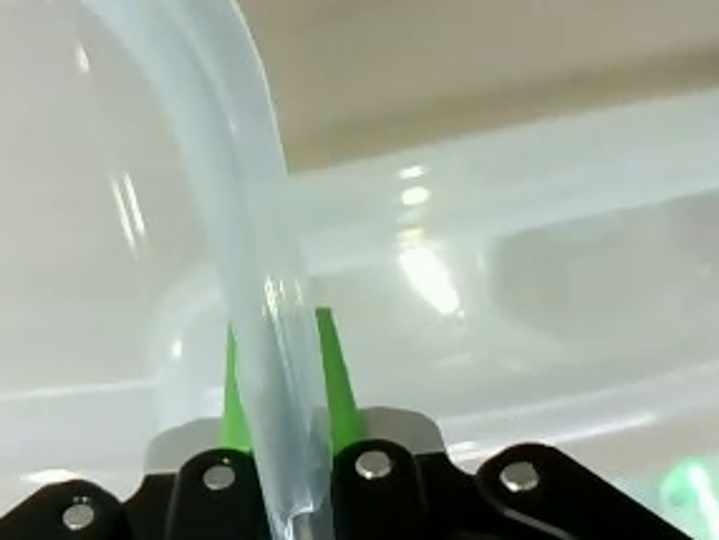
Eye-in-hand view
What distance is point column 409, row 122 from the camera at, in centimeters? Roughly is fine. 34 centimeters.
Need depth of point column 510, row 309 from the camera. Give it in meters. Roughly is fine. 0.39 meters.
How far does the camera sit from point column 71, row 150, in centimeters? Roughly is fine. 32 centimeters.
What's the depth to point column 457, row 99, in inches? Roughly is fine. 13 inches.
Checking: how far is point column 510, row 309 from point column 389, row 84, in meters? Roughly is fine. 0.12 meters.
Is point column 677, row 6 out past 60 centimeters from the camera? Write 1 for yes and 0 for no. 0
